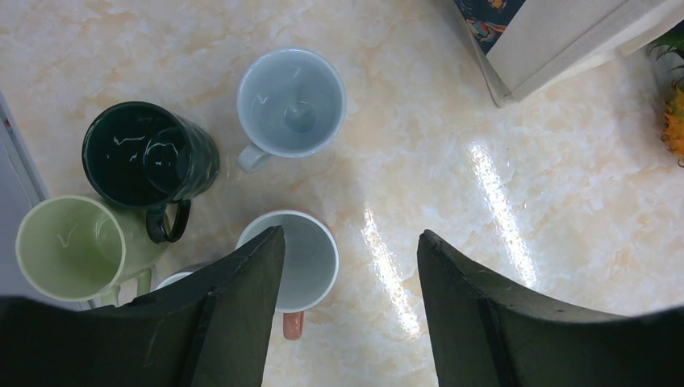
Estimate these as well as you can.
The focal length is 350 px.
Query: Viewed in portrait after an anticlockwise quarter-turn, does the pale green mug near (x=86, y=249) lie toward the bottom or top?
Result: bottom
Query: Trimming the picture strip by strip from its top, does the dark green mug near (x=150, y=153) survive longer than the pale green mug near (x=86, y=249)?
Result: no
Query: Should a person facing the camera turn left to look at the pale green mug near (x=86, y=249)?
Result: no
